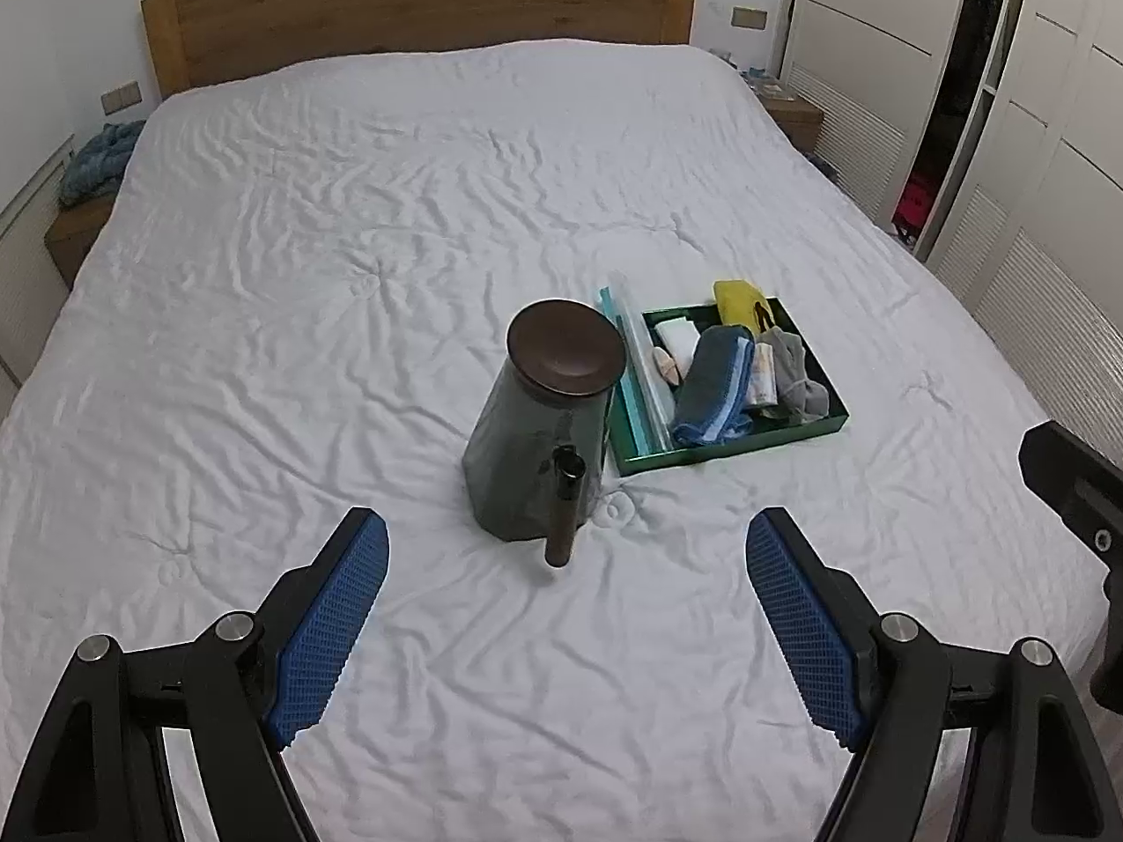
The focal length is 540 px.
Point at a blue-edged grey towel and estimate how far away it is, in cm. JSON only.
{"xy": [717, 380], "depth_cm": 51.7}
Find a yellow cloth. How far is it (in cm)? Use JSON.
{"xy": [742, 301], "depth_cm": 62.5}
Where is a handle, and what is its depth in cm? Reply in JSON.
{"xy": [570, 469], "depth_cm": 35.3}
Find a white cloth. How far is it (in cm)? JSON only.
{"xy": [277, 345], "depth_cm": 59.0}
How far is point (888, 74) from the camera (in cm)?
130.3
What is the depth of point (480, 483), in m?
0.45
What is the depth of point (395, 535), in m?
0.45
